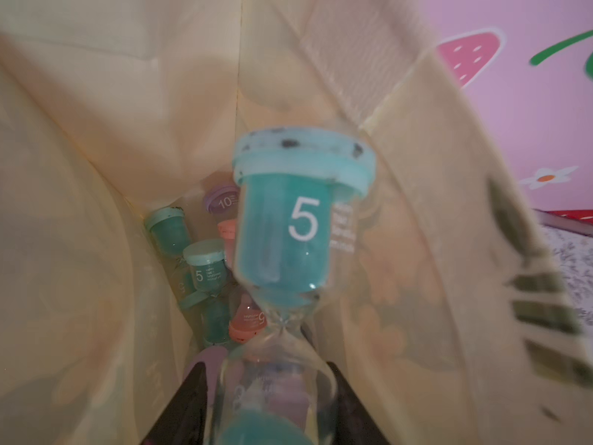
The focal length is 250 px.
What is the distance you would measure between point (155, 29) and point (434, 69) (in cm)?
8.8

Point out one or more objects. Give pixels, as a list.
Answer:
- teal hourglass (300, 219)

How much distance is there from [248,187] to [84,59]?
70 millimetres

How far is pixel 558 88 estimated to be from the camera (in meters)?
0.28

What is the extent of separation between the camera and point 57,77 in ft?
0.25

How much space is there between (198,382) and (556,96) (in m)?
0.40

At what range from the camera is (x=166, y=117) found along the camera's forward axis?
0.395 ft

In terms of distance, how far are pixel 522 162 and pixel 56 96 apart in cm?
49.7

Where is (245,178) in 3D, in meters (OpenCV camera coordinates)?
(-0.015, -0.011, 0.070)

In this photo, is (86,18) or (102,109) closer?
(86,18)

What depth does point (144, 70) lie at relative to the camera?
9.1cm

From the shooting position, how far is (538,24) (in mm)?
231

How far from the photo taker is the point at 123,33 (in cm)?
7.5

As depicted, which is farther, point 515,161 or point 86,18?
point 515,161

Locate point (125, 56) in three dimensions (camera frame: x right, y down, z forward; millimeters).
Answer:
(-60, -54, 82)

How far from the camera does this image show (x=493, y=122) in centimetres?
32.2

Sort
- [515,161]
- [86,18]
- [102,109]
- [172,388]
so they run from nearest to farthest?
[86,18] < [102,109] < [172,388] < [515,161]

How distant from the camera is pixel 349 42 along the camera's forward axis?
85 mm
